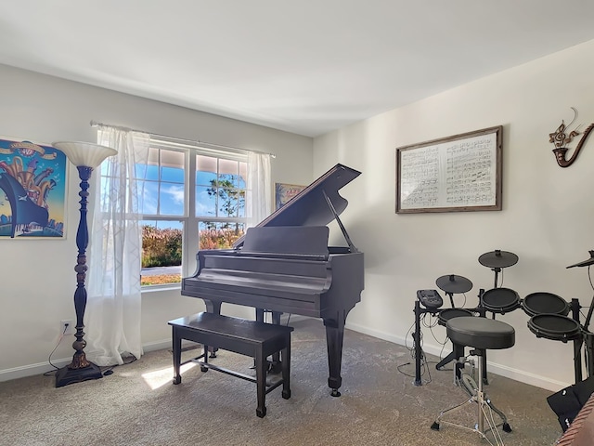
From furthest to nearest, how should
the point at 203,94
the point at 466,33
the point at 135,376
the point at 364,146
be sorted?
the point at 364,146, the point at 203,94, the point at 135,376, the point at 466,33

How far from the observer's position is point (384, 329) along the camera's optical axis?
3912mm

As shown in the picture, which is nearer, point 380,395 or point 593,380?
point 593,380

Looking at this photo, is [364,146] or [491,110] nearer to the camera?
[491,110]

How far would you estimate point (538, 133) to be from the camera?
2736mm

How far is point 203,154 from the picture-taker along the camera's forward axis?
3984 mm

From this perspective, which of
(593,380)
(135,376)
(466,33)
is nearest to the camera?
(593,380)

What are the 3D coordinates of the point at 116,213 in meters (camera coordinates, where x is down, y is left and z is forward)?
(-0.09, 1.74, 3.23)

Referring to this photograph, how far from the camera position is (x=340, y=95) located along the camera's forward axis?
347 centimetres

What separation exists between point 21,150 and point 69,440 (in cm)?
232

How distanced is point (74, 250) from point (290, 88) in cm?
256

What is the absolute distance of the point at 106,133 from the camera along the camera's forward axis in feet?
10.6

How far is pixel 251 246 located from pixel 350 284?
96 cm

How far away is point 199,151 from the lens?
393 cm

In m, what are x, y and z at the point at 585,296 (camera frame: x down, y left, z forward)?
(0.55, -2.14, 2.49)

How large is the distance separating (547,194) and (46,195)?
4.23 m

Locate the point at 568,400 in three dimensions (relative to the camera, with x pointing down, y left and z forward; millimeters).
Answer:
(962, -1477, 1824)

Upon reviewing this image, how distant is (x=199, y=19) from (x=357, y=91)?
5.59ft

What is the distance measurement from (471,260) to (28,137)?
162 inches

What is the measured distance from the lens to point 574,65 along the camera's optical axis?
2.56 meters

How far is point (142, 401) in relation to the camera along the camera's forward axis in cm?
244

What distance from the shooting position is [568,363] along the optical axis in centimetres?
254
